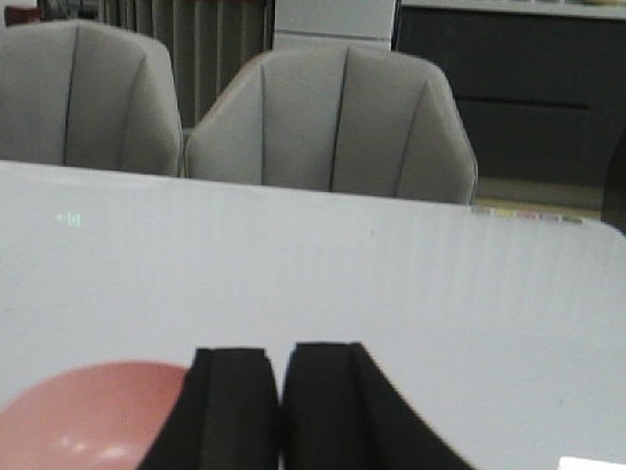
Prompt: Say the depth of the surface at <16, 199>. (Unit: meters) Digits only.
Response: 0.786

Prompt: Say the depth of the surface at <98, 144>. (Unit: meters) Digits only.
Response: 1.180

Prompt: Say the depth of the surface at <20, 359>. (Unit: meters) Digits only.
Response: 0.470

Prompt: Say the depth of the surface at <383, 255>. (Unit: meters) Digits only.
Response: 0.714

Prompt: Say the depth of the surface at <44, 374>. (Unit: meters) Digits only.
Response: 0.458

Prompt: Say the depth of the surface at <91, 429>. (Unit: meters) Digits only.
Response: 0.373

